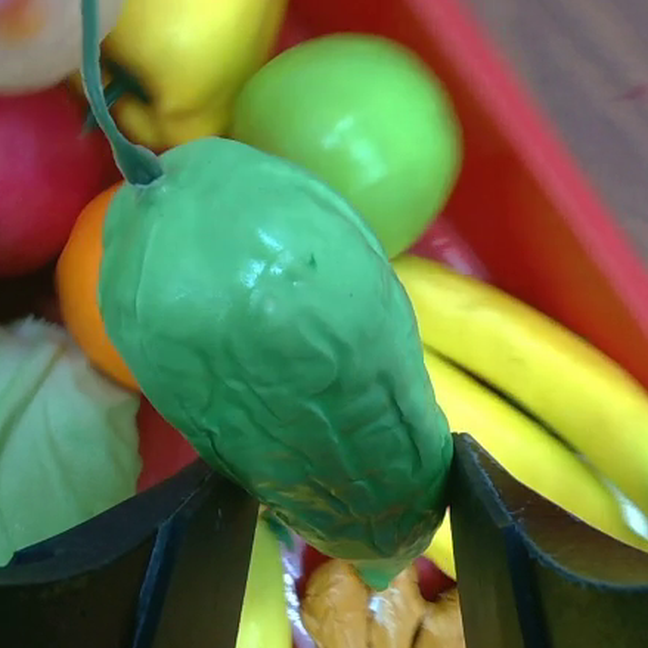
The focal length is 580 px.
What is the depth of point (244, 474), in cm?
10.5
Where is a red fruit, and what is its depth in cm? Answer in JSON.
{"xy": [14, 161], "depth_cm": 16.2}
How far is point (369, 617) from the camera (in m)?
0.24
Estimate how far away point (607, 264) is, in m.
0.20
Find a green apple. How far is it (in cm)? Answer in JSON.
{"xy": [344, 105], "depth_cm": 17.6}
